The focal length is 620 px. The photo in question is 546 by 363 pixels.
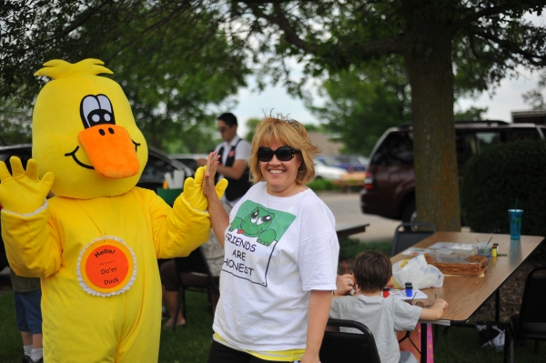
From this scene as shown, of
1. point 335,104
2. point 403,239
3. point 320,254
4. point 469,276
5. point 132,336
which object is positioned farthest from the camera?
point 335,104

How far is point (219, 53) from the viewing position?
8.38 m

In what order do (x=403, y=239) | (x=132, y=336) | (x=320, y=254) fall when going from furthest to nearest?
(x=403, y=239) → (x=132, y=336) → (x=320, y=254)

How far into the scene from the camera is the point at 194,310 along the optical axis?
259 inches

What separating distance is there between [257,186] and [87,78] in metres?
1.04

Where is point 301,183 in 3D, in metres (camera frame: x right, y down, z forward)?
(0.13, 0.01, 2.77)

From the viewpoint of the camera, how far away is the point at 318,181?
26797 millimetres

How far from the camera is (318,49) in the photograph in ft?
21.9

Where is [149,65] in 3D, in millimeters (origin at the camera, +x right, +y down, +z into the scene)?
(-1566, -1479, 7891)

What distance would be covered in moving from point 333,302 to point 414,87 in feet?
13.6

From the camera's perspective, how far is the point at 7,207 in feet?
8.56

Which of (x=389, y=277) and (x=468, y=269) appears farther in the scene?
(x=468, y=269)

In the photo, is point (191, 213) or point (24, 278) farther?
point (24, 278)

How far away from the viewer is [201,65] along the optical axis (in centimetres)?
837

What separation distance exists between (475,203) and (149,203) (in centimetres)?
585

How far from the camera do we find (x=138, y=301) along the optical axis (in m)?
2.95

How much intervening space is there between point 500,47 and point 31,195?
6.04 meters

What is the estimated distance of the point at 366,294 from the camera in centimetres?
342

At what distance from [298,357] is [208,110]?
56.1 ft

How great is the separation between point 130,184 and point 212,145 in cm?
3595

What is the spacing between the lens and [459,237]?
571 centimetres

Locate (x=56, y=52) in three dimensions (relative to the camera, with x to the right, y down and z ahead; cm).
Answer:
(-167, -100, 481)

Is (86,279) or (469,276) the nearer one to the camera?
(86,279)
